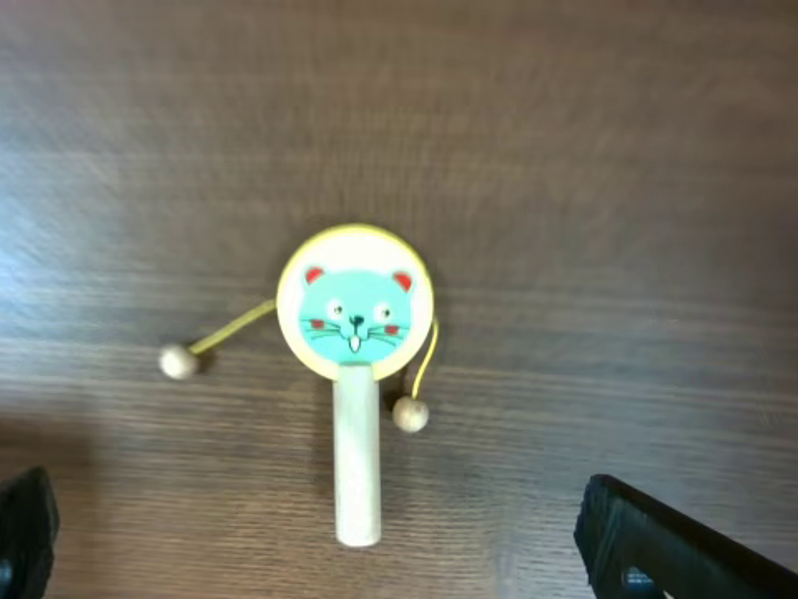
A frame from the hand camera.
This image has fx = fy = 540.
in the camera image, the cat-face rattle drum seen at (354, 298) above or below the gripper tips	above
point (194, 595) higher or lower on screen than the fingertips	lower
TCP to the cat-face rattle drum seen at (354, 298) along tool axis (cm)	9
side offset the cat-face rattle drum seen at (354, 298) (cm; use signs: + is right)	+1
